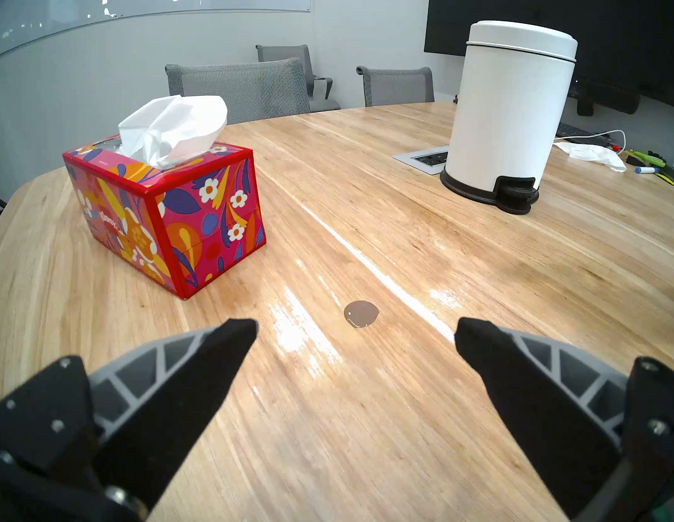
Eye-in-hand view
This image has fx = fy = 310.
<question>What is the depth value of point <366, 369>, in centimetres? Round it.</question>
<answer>24 centimetres</answer>
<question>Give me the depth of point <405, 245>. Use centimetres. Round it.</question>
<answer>38 centimetres</answer>
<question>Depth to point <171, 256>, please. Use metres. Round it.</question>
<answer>0.28 metres</answer>
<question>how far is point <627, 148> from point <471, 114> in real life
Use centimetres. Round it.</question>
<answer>101 centimetres</answer>
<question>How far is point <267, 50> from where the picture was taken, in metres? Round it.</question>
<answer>2.18 metres</answer>
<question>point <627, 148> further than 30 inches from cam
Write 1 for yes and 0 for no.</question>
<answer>1</answer>
